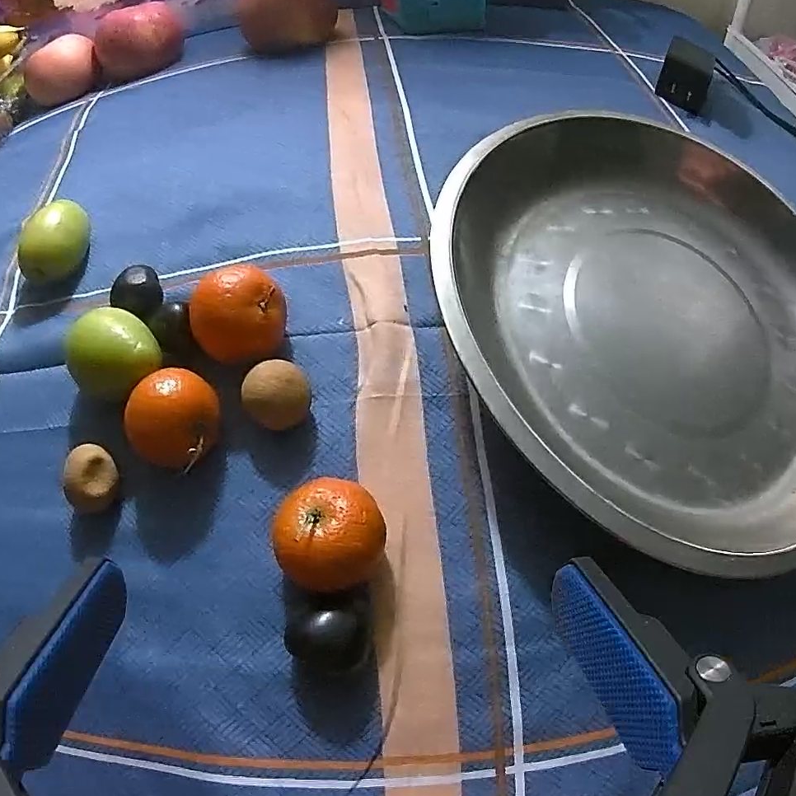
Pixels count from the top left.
Operator: Which half of the photo could be discarded by mistake without losing the black charger seen at [688, 67], left or right? Return JSON.
Robot: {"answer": "left"}
Operator: To find the black charger seen at [688, 67] in the image after spotting the orange seen at [326, 532], should I look left or right? Return JSON.
Robot: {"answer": "right"}
